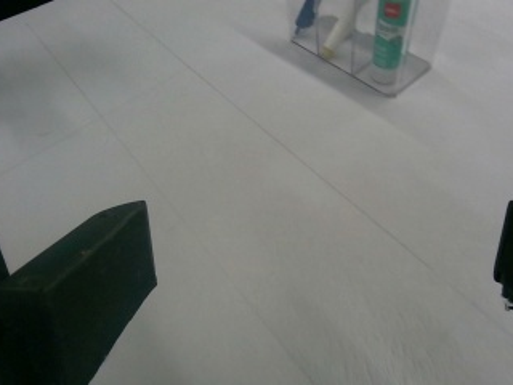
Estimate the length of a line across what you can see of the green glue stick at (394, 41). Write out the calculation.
Physical span ≈ 2.1 cm
Edge pixels: (376, 38), (405, 43)
Apparent span = √((405 − 376)² + (43 − 38)²) = 29 px
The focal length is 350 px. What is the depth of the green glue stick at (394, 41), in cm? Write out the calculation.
Distance from the camera = focal length × physical span / apparent span = 350 × 2.1 / 29 = 25.3 cm
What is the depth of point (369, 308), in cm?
19.6
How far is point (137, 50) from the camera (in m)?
0.357
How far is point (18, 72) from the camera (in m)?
0.353
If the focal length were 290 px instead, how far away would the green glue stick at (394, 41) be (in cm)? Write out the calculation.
Distance from the camera = focal length × physical span / apparent span = 290 × 2.1 / 29 = 21.0 cm
